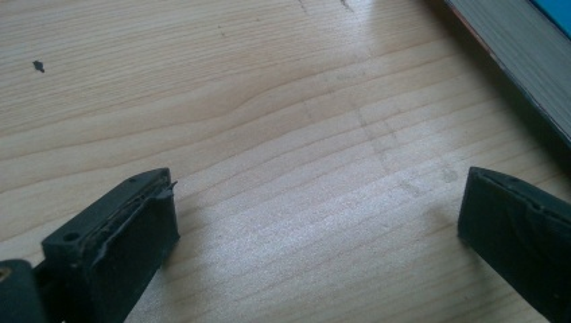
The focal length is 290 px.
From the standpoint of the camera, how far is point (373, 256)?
96 mm

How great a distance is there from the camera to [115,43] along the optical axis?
0.452ft

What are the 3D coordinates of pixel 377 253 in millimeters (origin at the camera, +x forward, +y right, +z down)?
(96, 30, 30)

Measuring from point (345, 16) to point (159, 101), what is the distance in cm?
9.7

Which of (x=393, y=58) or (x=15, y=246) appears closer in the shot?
(x=15, y=246)

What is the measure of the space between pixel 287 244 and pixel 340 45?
9.3cm

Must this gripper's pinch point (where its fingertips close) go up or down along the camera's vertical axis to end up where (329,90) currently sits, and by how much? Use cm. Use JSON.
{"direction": "up", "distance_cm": 3.7}

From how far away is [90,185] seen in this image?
0.108 metres

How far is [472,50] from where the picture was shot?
13.3cm

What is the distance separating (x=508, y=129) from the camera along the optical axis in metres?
0.115

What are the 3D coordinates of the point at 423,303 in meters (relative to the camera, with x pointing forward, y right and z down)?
(0.090, 0.042, 0.044)

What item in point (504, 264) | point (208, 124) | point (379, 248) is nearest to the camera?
point (504, 264)

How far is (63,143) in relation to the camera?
0.116 m

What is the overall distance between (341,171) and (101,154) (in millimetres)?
93

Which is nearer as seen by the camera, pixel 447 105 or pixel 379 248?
pixel 379 248

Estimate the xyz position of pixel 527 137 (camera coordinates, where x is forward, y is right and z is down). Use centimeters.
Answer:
(11.3, 9.4, -0.9)

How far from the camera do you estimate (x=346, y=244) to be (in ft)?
0.321

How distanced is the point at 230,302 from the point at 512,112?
13.0cm

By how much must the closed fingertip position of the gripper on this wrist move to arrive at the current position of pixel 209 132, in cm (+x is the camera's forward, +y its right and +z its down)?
(0.3, -4.0, -1.9)

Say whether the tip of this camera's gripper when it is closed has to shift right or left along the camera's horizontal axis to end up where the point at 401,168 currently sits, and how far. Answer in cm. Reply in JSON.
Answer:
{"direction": "right", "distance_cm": 3.4}

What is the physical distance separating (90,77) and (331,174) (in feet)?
0.376

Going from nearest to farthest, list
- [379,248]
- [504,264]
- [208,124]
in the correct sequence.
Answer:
[504,264]
[379,248]
[208,124]

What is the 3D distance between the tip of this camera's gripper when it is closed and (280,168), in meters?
0.013

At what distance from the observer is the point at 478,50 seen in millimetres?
133

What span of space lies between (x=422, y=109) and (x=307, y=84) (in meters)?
0.048

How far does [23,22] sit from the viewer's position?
0.478 feet

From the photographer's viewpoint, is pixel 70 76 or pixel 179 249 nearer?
pixel 179 249
